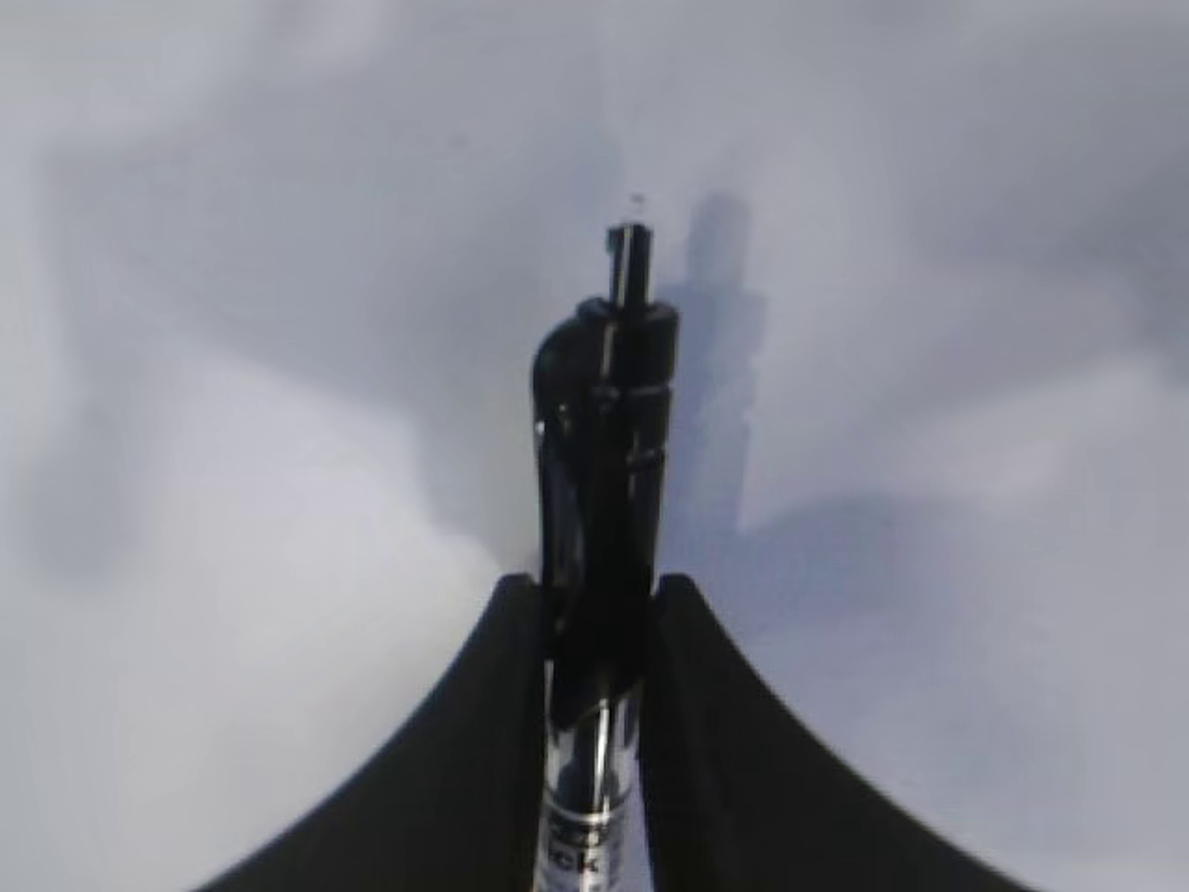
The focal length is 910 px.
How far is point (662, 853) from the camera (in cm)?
9.8
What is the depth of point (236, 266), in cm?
11.6
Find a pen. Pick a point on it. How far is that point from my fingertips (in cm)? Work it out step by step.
Where the fingertips would meet: at (589, 602), depth ≈ 12.1 cm
Pen: at (604, 428), depth ≈ 9.8 cm
Forward = object depth − fingertip depth = 9.8 − 12.1 = -2.3 cm
Right of the fingertips ≈ 0.2 cm
Down from the fingertips ≈ -2.4 cm
Total distance = √(forward² + right² + down²) = √((-2.3)² + 0.2² + (-2.4)²) = 3.3 cm
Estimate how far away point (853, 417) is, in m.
0.119
